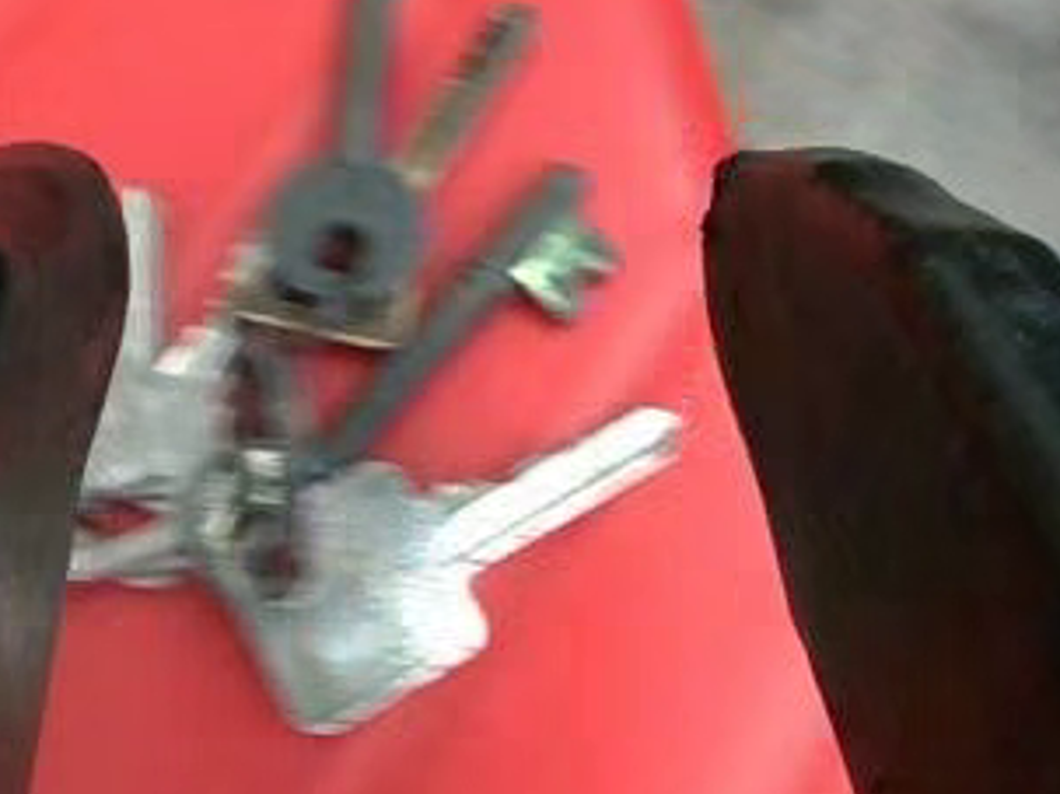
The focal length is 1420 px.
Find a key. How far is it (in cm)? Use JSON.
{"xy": [372, 620], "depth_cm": 14.3}
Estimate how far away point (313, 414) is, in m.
0.157
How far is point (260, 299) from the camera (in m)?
0.161
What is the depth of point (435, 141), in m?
0.170
